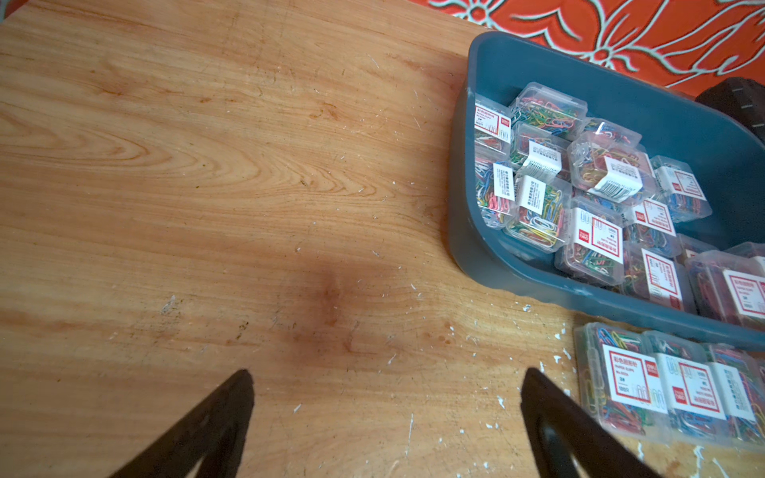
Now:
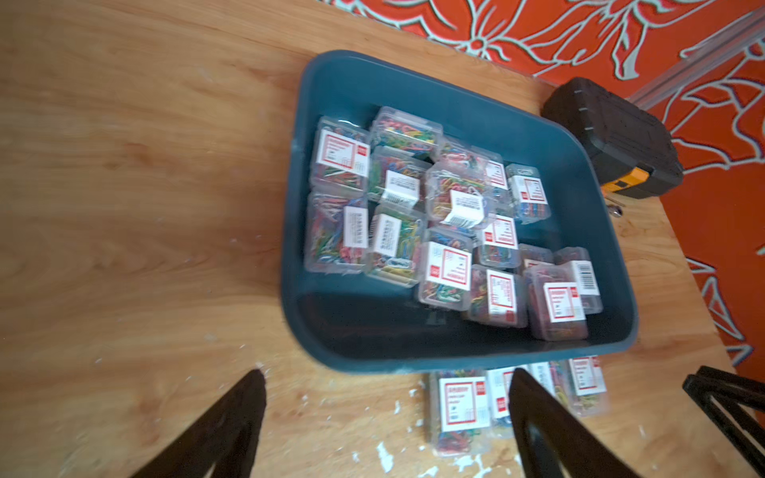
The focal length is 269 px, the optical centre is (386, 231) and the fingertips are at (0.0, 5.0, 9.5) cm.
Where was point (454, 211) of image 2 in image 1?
[609, 176]
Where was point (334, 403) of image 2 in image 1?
[478, 342]
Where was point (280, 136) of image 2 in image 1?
[429, 111]
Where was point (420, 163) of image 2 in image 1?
[558, 141]
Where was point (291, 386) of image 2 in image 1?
[439, 314]
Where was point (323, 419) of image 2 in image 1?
[469, 354]
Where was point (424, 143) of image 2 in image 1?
[567, 118]
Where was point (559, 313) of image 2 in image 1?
[748, 306]
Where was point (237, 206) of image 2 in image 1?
[396, 158]
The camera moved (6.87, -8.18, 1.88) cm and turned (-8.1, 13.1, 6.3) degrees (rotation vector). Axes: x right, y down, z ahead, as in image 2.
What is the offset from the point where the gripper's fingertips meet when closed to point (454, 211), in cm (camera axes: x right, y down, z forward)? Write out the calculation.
Match in image 1: (609, 176)
Lens distortion: small
With the camera's turn undone = (609, 176) rotated by (8.1, -13.1, -6.3) degrees = (519, 127)
Shift in y = 127 - 211 = -84 px
Pixels from centre = 127 - 231 = -104 px
Depth = (focal length · move down - pixels from centre · move ahead) / shift = (269 · (-8.18) - (-104) · 1.88) / (-84) = (-2200.42 - (-195.52)) / (-84) = -2004.9 / (-84) = 23.9 cm
Right of the camera ≈ 6.0 cm
Down from the camera ≈ -1.6 cm
From the fingertips = (right, down, depth) - fingertips = (6.0, -1.6, 23.9) - (0.0, 5.0, 9.5) = (6.0, -6.6, 14.4) cm
Would closing now pinch that exact spot? no
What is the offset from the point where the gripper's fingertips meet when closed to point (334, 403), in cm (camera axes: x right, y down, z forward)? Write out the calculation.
Match in image 1: (478, 342)
Lens distortion: small
With the camera's turn undone = (478, 342) rotated by (8.1, -13.1, -6.3) degrees = (419, 289)
Shift in y = 289 - 403 = -114 px
Pixels from centre = 289 - 231 = 58 px
Depth = (focal length · move down - pixels from centre · move ahead) / shift = (269 · (-8.18) - 58 · 1.88) / (-114) = (-2200.42 - 109.04) / (-114) = -2309.46 / (-114) = 20.3 cm
Right of the camera ≈ -4.0 cm
Down from the camera ≈ 12.2 cm
From the fingertips = (right, down, depth) - fingertips = (-4.0, 12.2, 20.3) - (0.0, 5.0, 9.5) = (-4.0, 7.2, 10.8) cm
Would closing now pinch that exact spot? no
